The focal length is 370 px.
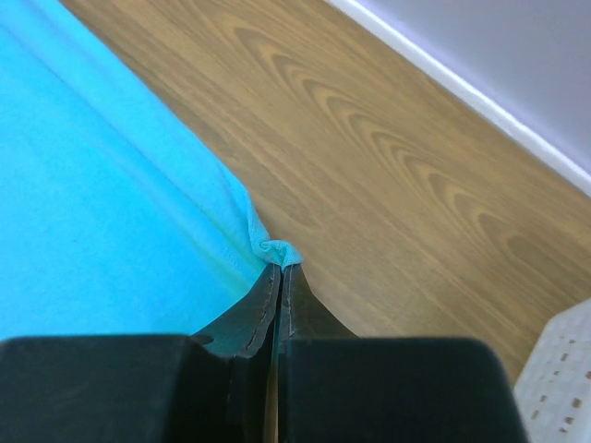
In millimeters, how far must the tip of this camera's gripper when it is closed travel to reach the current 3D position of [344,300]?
82

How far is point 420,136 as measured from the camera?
248mm

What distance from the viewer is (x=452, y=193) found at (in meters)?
0.24

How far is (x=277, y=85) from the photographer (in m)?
0.25

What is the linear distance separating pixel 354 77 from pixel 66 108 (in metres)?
0.20

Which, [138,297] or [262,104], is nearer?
[138,297]

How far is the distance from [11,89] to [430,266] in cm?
29.4

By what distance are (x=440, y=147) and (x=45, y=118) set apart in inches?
10.28

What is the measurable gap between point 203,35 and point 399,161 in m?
0.17

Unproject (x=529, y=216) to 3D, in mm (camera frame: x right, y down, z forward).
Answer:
(152, -5, 237)

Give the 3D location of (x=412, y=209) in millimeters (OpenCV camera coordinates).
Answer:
(74, -10, 235)

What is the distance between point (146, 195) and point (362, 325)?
153 mm

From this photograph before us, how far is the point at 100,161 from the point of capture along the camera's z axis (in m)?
0.23

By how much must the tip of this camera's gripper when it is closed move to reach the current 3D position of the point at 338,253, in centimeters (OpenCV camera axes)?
(3.1, -0.1, 7.6)

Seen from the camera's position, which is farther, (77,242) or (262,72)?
(262,72)

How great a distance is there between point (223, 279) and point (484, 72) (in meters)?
0.22

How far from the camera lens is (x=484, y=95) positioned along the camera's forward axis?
0.844 ft

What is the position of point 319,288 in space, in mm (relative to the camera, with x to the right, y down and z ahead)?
(13, 39, 220)

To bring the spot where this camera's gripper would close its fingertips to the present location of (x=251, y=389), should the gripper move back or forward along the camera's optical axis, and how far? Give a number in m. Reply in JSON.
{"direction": "back", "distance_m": 0.097}

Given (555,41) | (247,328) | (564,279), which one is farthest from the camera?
(564,279)

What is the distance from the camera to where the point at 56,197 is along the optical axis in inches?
8.80

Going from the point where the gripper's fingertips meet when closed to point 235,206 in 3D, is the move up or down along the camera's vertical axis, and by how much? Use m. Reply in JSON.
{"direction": "up", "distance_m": 0.030}

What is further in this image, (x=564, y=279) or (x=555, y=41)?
(x=564, y=279)

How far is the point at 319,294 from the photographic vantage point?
8.62 inches

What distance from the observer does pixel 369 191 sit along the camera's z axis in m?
0.24

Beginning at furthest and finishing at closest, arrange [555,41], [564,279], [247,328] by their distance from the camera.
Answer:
[564,279] > [555,41] > [247,328]

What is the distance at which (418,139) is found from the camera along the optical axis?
0.25m
